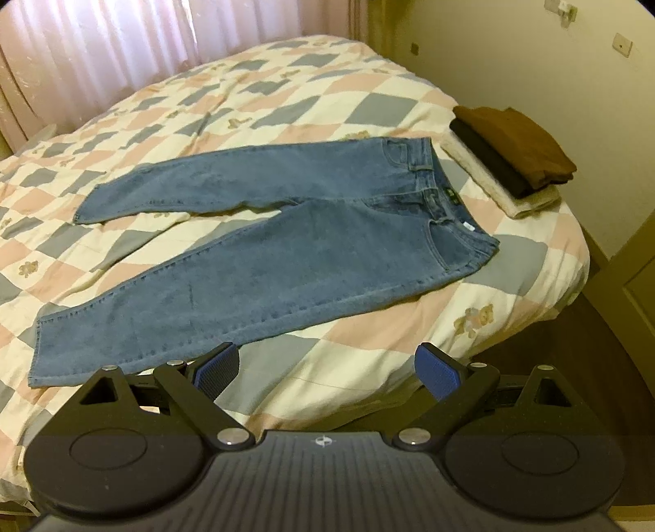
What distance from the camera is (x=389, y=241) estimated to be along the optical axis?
1.679ft

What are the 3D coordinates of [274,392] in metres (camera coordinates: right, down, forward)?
(-0.071, 0.153, 0.392)

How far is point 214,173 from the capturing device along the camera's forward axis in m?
0.65

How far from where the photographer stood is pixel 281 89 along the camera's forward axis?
2.900 feet

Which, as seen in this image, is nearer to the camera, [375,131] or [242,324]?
[242,324]

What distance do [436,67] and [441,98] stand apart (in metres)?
1.38

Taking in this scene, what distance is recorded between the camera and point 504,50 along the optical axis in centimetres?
111.0

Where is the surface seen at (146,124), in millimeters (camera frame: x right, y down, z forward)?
(-645, -554, 853)

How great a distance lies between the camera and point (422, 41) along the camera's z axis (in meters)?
1.62

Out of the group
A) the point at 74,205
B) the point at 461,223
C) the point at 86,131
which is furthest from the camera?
the point at 86,131

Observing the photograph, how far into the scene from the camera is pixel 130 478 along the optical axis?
3.8cm

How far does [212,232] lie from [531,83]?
5.556 feet

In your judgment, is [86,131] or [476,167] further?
[86,131]

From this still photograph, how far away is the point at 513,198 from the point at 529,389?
0.60 metres

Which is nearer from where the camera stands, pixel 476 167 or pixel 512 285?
pixel 512 285

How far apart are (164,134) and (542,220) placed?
1.05 metres

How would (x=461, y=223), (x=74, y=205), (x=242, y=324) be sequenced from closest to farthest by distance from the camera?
(x=242, y=324), (x=461, y=223), (x=74, y=205)

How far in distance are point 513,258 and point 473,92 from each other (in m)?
1.66

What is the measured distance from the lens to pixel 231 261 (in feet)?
1.66

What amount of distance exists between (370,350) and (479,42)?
6.190 feet

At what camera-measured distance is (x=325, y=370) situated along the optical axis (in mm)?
408

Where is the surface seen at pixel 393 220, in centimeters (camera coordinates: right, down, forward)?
(11.7, -10.3, 52.3)

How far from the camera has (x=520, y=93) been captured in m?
1.20
